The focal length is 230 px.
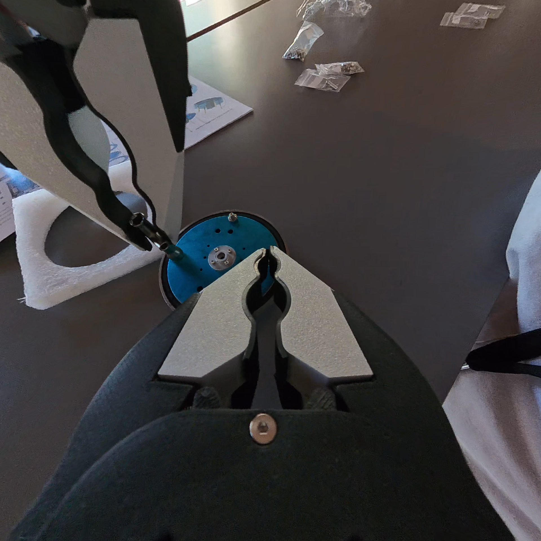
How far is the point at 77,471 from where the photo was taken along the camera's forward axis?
0.155ft

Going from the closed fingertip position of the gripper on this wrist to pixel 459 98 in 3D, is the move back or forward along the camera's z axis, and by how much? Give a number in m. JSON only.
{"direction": "forward", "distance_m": 0.114}

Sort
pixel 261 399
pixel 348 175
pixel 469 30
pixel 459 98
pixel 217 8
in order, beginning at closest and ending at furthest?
pixel 261 399 → pixel 348 175 → pixel 459 98 → pixel 469 30 → pixel 217 8

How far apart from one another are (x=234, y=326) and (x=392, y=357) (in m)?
0.052

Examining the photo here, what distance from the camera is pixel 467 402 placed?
15.3 centimetres

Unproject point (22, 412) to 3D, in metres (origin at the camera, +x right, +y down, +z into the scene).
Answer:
(-0.164, 0.094, 0.150)

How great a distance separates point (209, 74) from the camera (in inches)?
13.96

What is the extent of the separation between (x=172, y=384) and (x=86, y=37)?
109 mm

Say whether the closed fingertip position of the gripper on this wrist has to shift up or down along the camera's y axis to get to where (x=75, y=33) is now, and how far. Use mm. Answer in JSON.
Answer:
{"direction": "up", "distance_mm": 67}

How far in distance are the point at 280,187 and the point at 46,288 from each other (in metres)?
0.212

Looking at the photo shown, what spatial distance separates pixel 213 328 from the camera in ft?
0.260

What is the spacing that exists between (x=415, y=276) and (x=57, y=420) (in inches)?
10.37

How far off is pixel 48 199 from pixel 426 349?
0.334m

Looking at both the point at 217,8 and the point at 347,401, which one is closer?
the point at 347,401

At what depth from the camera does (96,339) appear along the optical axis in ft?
0.554

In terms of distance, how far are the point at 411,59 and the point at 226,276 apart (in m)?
0.424

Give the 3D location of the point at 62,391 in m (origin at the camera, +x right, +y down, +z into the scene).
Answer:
(-0.141, 0.082, 0.154)

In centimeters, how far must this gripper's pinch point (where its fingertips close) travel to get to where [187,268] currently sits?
6.0

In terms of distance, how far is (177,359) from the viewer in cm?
6.9

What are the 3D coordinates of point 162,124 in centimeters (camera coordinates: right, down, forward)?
(-4.4, -5.9, 9.2)

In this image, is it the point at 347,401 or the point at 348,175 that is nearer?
the point at 347,401

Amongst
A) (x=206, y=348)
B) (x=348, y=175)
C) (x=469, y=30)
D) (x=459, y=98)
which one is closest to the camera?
(x=206, y=348)

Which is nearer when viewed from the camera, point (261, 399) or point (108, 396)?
point (108, 396)

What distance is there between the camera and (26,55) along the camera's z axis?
77mm

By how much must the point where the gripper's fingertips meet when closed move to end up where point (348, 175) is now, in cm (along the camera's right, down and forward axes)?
(7.8, -8.0, 7.2)

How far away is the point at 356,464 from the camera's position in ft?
0.147

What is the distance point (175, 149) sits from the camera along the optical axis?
100 millimetres
